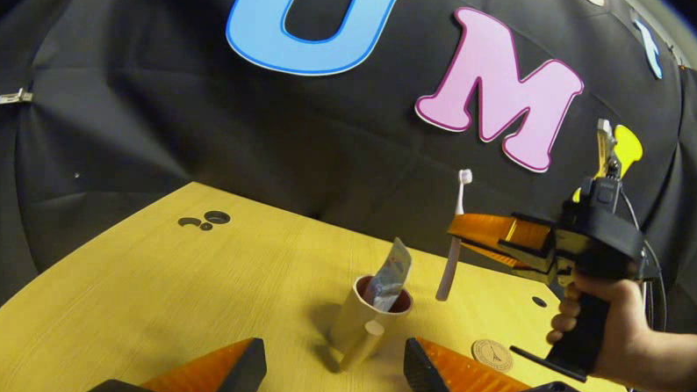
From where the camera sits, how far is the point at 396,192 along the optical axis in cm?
57.7

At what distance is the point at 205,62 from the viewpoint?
431mm

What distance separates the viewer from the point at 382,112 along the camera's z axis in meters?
0.497

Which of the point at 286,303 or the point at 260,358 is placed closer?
the point at 260,358

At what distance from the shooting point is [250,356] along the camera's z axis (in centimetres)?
11.0

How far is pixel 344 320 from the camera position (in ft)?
0.908

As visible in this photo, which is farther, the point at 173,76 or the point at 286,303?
the point at 173,76

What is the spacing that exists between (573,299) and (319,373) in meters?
0.266

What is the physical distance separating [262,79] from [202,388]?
517mm

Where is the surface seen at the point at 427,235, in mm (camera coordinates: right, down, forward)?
(184, 100, 624)

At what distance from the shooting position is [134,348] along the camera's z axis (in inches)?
7.04

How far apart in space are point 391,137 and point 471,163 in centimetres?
17.9

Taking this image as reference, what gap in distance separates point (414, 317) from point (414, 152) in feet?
1.118

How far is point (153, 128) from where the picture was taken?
0.475 m

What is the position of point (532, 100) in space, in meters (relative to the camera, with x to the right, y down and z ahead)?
(0.376, -0.232, 0.460)

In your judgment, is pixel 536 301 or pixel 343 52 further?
pixel 536 301

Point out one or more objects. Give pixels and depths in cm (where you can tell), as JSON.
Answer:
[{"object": "toothpaste tube", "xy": [390, 277]}, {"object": "cup", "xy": [364, 319]}, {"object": "coaster", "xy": [492, 354], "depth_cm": 34.0}]

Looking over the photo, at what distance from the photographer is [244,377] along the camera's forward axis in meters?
0.094
